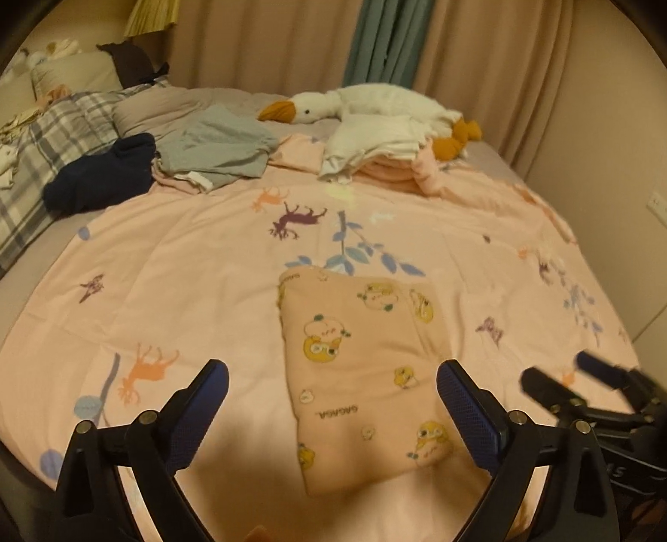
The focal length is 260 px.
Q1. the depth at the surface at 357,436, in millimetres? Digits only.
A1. 187

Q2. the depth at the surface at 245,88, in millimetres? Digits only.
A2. 1130

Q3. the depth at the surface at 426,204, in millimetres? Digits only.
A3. 575

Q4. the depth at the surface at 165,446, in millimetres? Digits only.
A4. 54

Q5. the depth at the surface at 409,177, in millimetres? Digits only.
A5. 602

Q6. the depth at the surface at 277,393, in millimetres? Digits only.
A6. 225

